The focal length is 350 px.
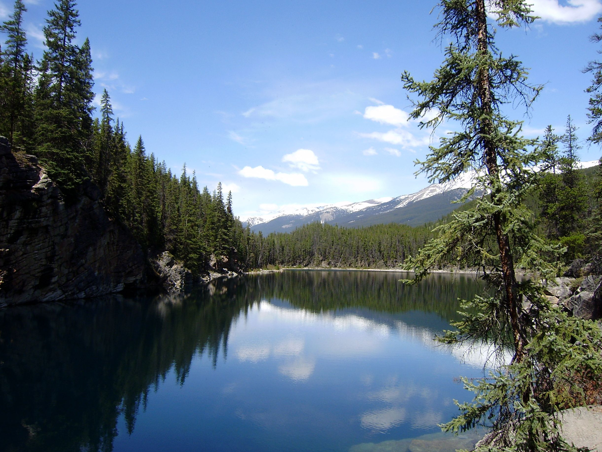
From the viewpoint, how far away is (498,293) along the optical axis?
25.0 ft

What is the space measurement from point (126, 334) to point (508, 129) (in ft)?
106

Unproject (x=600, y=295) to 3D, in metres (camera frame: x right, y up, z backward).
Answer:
(16.54, -3.86, -19.61)

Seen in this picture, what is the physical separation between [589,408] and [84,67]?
57.8 m

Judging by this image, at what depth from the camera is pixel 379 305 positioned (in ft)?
178

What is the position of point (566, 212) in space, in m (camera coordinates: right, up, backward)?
(27.47, 1.39, -36.65)

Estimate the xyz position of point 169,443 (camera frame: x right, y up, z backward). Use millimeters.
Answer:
(-5186, -8553, -13760)

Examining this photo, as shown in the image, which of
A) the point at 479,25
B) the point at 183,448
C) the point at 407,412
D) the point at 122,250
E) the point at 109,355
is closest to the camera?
the point at 479,25

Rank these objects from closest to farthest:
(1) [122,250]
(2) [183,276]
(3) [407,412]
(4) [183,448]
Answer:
(4) [183,448], (3) [407,412], (1) [122,250], (2) [183,276]

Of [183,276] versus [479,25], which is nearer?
[479,25]

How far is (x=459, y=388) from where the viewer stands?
66.6 ft

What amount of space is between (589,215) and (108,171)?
60.7 meters

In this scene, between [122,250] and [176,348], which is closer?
[176,348]

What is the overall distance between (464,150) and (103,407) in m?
19.1

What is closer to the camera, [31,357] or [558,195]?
[31,357]

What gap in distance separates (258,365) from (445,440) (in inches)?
547

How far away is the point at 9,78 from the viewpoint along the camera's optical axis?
36946 millimetres

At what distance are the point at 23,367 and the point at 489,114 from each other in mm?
27215

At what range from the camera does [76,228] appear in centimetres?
4145

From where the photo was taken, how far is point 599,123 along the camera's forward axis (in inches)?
576

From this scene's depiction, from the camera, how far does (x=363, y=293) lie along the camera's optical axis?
6860cm

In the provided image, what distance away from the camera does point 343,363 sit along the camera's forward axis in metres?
25.4

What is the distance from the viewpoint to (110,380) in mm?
20271
